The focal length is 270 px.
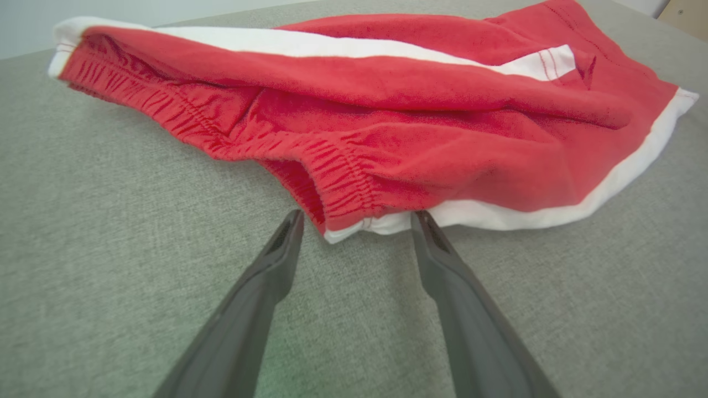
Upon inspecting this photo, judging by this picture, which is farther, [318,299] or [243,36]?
[243,36]

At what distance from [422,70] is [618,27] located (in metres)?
0.35

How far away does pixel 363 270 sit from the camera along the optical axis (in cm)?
11.6

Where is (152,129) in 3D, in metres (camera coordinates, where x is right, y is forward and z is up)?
(-0.117, 0.150, 0.047)

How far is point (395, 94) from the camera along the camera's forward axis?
0.14m

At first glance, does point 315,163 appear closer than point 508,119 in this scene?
Yes

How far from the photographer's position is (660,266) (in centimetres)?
13.0

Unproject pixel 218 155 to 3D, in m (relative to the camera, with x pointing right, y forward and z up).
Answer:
(-0.064, 0.124, 0.026)

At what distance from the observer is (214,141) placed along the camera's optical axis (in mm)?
130

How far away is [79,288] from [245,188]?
0.08 m

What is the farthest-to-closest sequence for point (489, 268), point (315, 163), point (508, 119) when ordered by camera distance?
point (508, 119) → point (489, 268) → point (315, 163)

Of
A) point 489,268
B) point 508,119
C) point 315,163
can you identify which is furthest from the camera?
point 508,119

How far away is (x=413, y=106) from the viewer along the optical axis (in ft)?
0.46

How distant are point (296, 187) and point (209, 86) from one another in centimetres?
7.3

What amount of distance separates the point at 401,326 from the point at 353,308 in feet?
0.07

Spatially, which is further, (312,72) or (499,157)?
(312,72)

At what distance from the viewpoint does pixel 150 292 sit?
103mm

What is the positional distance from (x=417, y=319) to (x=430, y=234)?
0.04 m

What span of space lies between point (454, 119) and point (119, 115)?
197 millimetres

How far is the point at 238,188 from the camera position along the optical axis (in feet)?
0.43

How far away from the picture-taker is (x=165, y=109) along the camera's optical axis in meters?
0.13

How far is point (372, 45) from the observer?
15.4cm

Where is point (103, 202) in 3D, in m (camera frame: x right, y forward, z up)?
(-0.120, 0.122, 0.005)
